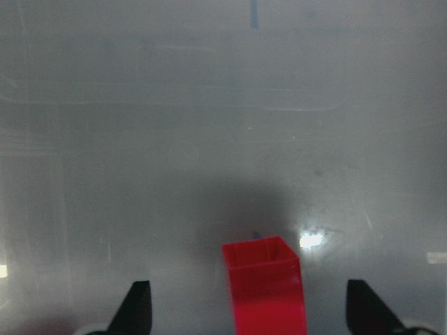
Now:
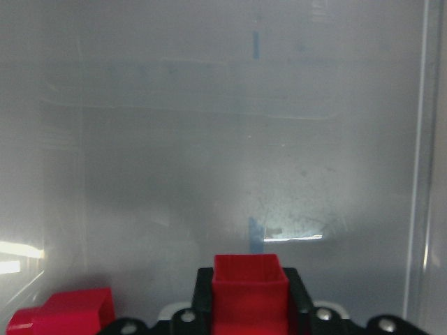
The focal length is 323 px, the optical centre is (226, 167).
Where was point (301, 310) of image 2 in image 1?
on the gripper
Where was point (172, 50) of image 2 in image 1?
[145, 19]
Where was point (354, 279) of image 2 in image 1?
[386, 301]
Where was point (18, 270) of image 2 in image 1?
out of view
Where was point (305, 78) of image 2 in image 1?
[317, 52]
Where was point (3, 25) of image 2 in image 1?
out of view
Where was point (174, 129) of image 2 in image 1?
[152, 122]
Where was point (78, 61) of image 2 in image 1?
[19, 35]
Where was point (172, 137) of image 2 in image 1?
[150, 133]
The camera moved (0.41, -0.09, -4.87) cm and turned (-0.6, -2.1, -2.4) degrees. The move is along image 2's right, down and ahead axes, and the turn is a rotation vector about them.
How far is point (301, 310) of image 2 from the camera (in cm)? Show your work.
Match in image 1: it moves with the camera, so can't triangulate
Depth by eye ≈ 11.9 cm
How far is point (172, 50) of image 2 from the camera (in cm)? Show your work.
Match in image 1: (145, 19)
Lens distortion: small
With the camera's turn undone = (145, 19) rotated by (0.6, 2.1, 2.4) degrees = (163, 13)
Disparity in y = 13 − 50 = -37 px
Pixels from centre = 13 − 167 = -154 px
Depth = (focal length × move down − pixels from centre × move ahead) ÷ disparity = (323 × (-0.09) − (-154) × (-4.87)) ÷ (-37) = (-29.07 − 749.98) ÷ (-37) = -779.05 ÷ (-37) = 21.1 cm
